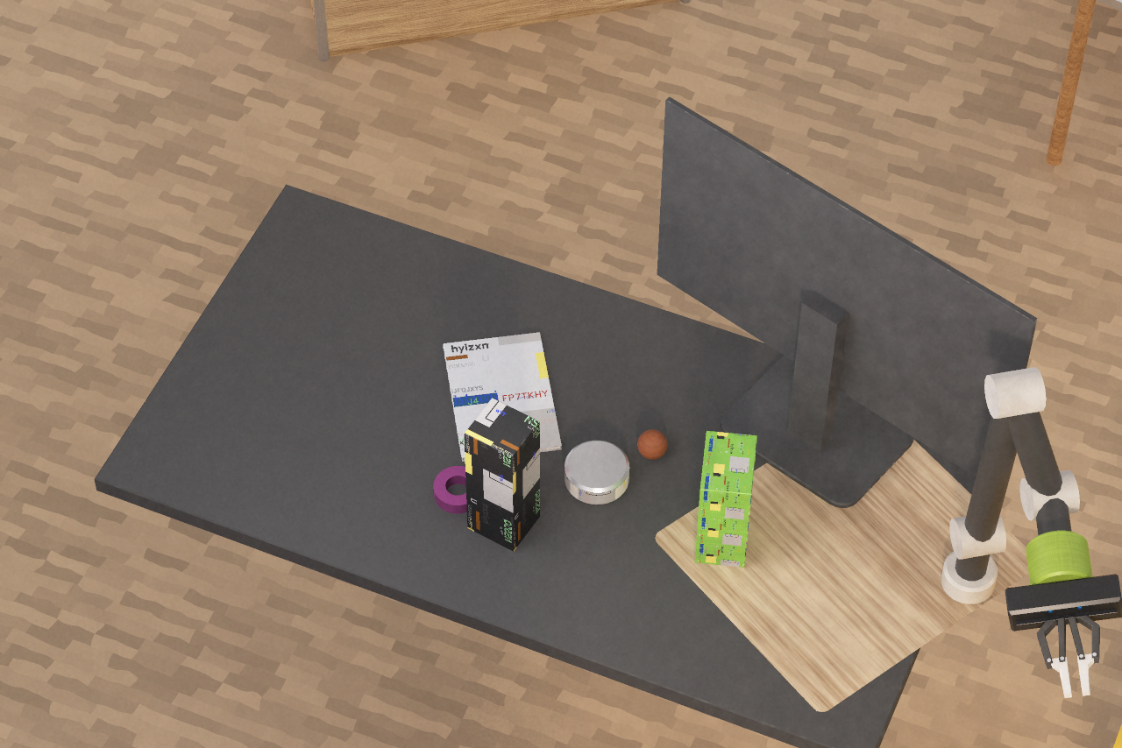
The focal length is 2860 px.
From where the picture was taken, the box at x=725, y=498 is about 11.7 feet away.
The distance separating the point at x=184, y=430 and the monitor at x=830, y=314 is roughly 2.9 feet.
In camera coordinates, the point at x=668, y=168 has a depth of 12.0 feet.
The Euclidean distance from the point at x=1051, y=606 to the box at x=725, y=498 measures 1.5 feet.
